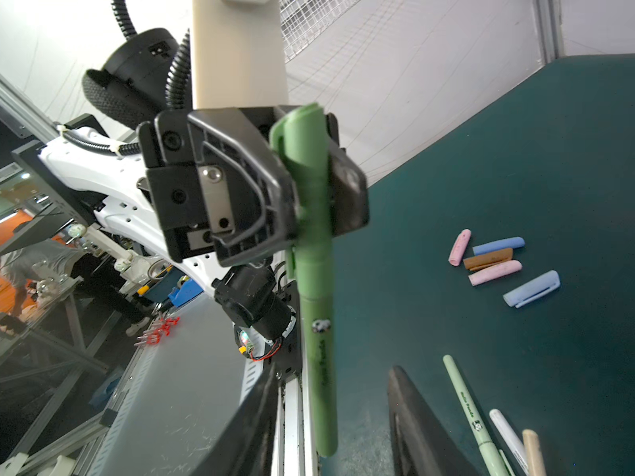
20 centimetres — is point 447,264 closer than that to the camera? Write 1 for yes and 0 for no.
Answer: 0
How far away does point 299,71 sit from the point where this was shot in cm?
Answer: I'd estimate 58 centimetres.
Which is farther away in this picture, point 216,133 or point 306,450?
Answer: Point 306,450 is further.
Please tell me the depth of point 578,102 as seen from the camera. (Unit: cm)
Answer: It's 44 centimetres away.
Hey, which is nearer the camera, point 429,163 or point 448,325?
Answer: It looks like point 448,325 is nearer.
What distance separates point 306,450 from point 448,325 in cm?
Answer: Roughly 22 centimetres in a straight line.
